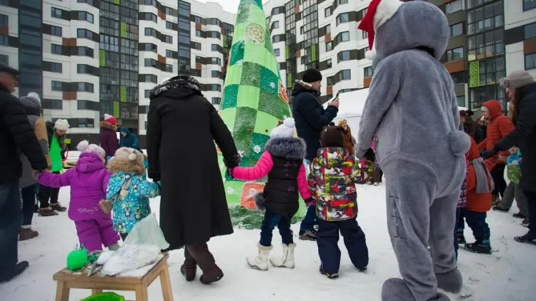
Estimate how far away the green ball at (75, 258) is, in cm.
182.8
